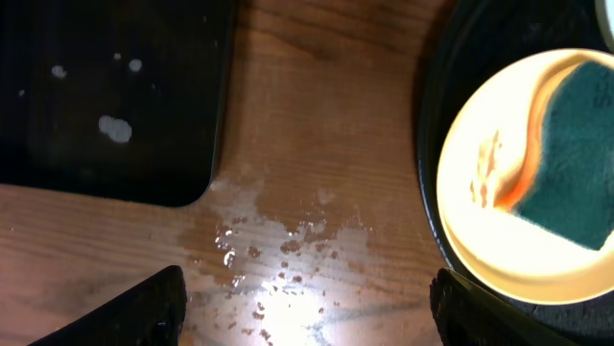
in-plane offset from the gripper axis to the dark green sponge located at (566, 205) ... right by 17.8 cm; down by 4.1 cm
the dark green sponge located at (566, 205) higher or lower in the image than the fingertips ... higher
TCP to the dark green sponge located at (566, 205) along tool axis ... 11.1 cm
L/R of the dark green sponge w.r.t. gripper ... right
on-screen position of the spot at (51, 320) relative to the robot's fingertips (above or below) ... below
